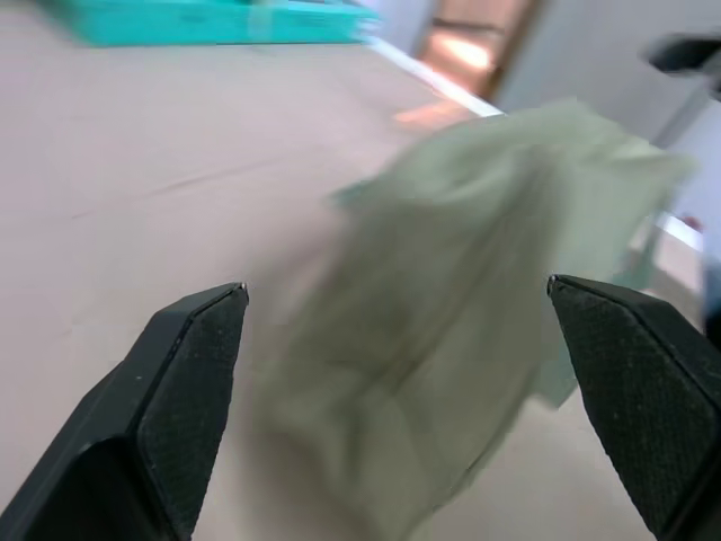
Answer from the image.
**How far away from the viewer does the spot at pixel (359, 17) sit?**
698 millimetres.

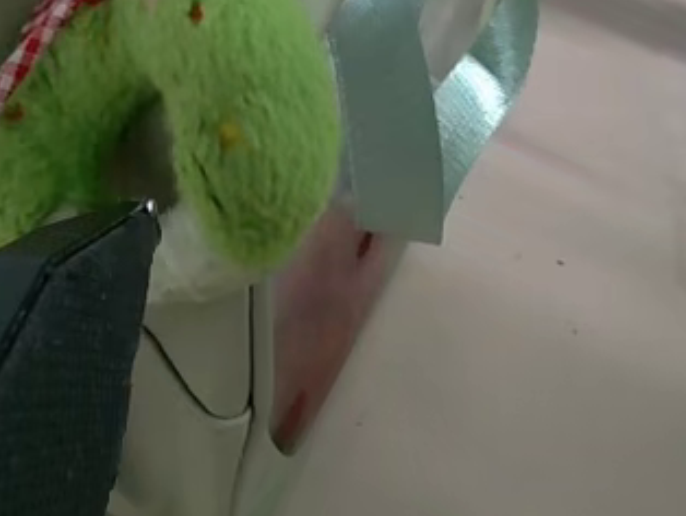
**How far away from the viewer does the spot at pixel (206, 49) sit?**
111 millimetres.

